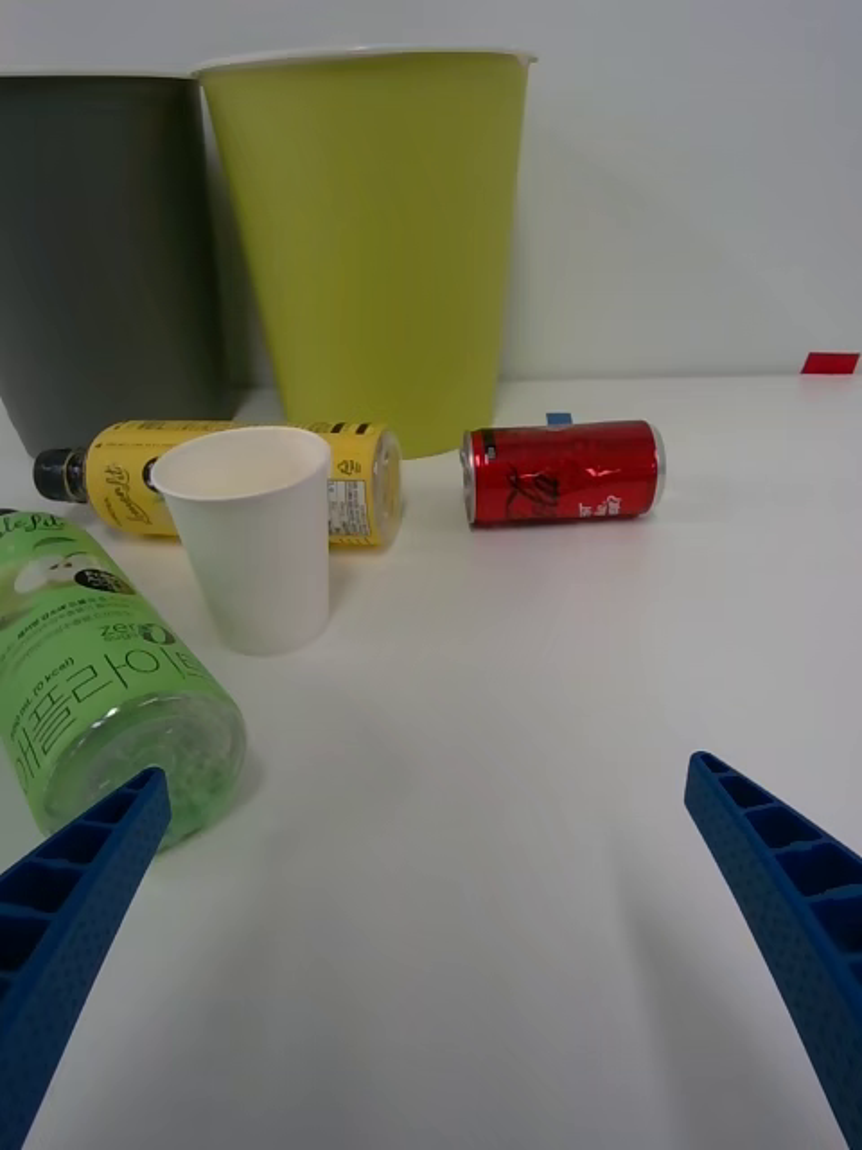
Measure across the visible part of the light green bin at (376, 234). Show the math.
Physical size ≈ 17.1 cm
Opposite edges: (245, 254), (510, 254)
Size in pixels = 510 − 245 = 265 px
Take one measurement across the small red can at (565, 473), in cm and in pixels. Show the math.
Physical size ≈ 10.7 cm
Opposite edges: (463, 480), (664, 467)
Size in pixels = √((664 − 463)² + (480 − 467)²) = 201 px
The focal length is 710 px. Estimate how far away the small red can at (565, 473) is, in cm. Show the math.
Depth = focal length × physical size / size in pixels = 710 × 10.7 / 201 = 37.8 cm
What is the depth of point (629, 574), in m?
0.354
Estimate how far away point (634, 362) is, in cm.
61.5
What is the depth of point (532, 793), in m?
0.240
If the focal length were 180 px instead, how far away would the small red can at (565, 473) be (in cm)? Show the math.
Depth = focal length × physical size / size in pixels = 180 × 10.7 / 201 = 9.6 cm
